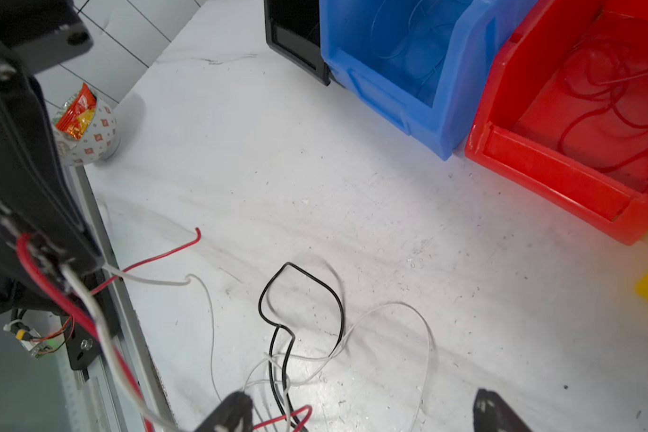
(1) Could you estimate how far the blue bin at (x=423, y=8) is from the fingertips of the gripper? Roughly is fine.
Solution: 36 centimetres
